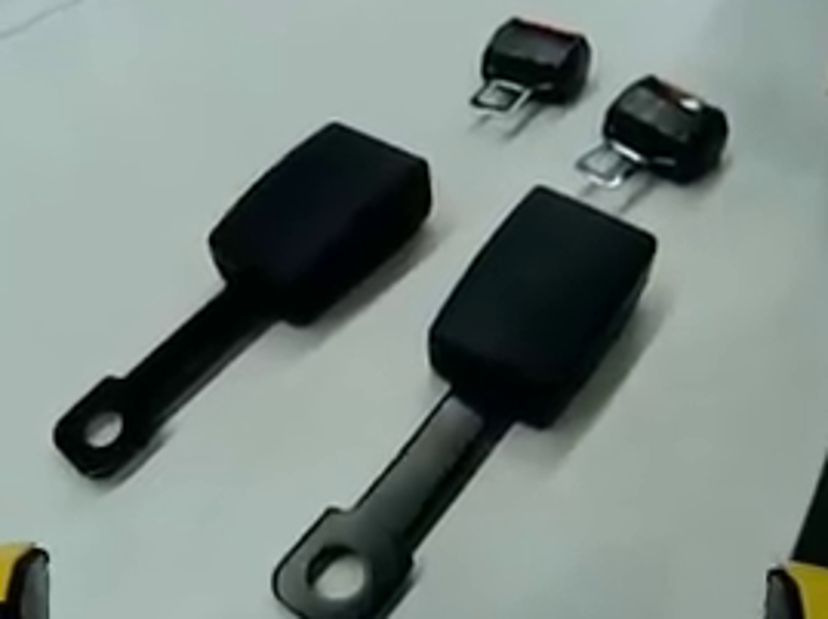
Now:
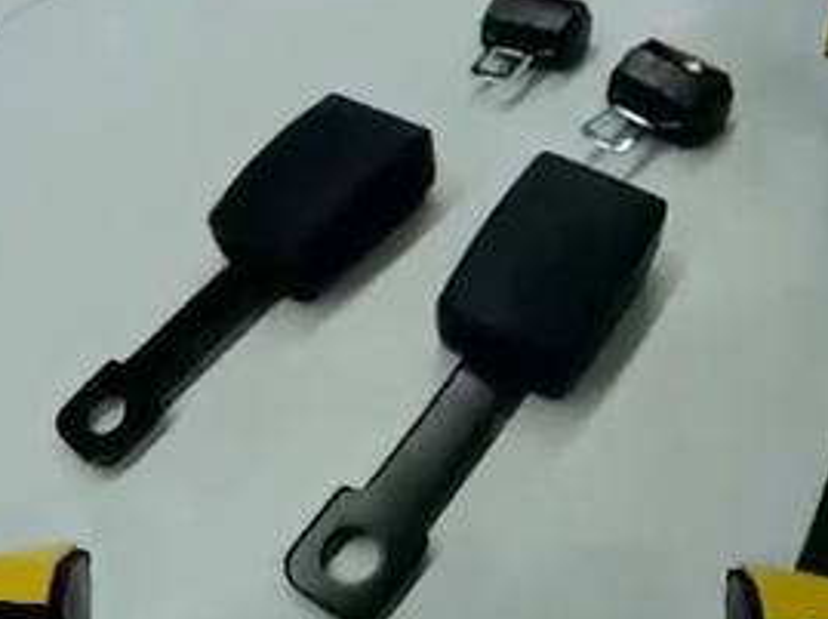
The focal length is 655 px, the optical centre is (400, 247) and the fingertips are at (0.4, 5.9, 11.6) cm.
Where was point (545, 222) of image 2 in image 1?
[537, 255]
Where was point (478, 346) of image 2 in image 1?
[468, 374]
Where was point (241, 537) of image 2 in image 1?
[230, 553]
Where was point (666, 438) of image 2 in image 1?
[651, 468]
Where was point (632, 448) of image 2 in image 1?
[619, 476]
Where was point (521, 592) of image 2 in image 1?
[503, 613]
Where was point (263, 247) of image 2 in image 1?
[261, 270]
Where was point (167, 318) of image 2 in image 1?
[165, 337]
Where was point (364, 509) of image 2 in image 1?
[351, 529]
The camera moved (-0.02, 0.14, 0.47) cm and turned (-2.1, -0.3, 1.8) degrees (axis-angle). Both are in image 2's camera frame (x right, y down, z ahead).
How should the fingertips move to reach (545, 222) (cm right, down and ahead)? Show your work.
Match in image 1: (537, 255)
Lens distortion: small
Corrected for the turn = (537, 255) rotated by (2.1, 0.3, -1.8) degrees = (540, 227)
Disparity in x = 540 - 545 = -5 px, too small to triangulate
Estimated depth ≈ 19.8 cm
Right of the camera = (x - centre x) × depth / focal length = (545 - 400) × 19.8 / 655 = 4.4 cm
Down from the camera = (y - centre y) × depth / focal length = (222 - 247) × 19.8 / 655 = -0.8 cm
From the fingertips = (right, down, depth) - fingertips = (4.4, -0.8, 19.8) - (0.4, 5.9, 11.6) = (4.0, -6.7, 8.2) cm
Between the fingers? no
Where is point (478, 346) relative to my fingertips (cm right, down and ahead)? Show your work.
Match in image 1: (468, 374)
Lens distortion: small
Corrected for the turn = (468, 374) rotated by (2.1, 0.3, -1.8) degrees = (475, 347)
Disparity in x = 475 - 478 = -3 px, too small to triangulate
Estimated depth ≈ 18.6 cm
Right of the camera = (x - centre x) × depth / focal length = (478 - 400) × 18.6 / 655 = 2.2 cm
Down from the camera = (y - centre y) × depth / focal length = (346 - 247) × 18.6 / 655 = 2.8 cm
From the fingertips = (right, down, depth) - fingertips = (2.2, 2.8, 18.6) - (0.4, 5.9, 11.6) = (1.8, -3.1, 7.0) cm
Between the fingers? no
